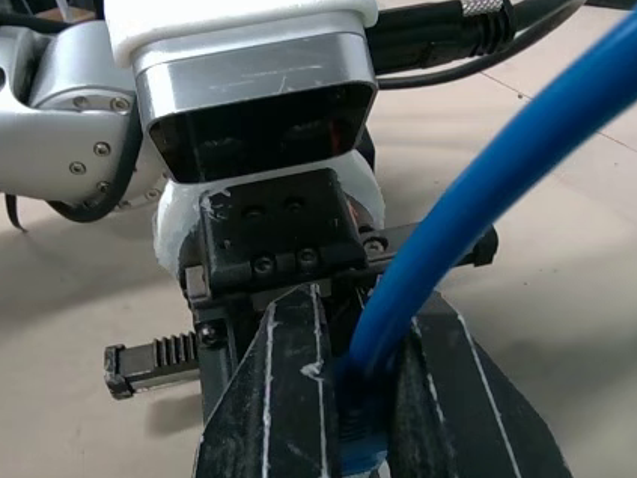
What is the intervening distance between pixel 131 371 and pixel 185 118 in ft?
0.30

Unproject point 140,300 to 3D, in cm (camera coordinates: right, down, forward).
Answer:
(-6.6, 2.3, 21.7)

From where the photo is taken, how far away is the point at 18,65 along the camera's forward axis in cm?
17.3

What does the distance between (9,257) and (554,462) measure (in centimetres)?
24.4

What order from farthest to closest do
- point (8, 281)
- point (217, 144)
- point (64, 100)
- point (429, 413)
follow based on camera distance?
point (8, 281) > point (64, 100) > point (217, 144) > point (429, 413)

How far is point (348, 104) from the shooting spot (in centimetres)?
11.0

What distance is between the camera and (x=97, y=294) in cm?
22.2

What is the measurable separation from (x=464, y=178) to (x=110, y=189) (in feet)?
0.49

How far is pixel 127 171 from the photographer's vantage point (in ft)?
0.60

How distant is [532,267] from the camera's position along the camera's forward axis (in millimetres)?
202

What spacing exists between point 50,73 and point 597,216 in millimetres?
194

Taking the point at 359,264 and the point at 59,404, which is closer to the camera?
the point at 359,264

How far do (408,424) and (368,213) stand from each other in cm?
8.8

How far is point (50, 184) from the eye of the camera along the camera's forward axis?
0.612 feet

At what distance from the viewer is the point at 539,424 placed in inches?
2.57

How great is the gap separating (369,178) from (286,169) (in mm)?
28

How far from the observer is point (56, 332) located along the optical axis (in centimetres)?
20.7

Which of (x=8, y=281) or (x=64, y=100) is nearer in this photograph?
(x=64, y=100)

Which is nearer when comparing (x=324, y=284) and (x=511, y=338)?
(x=324, y=284)

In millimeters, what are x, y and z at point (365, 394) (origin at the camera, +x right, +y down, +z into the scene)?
(6, 20, 78)

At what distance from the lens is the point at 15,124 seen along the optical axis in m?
0.17

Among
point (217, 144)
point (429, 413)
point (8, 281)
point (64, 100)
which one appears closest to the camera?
point (429, 413)

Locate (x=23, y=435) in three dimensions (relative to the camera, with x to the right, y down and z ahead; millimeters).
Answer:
(-86, 57, 168)
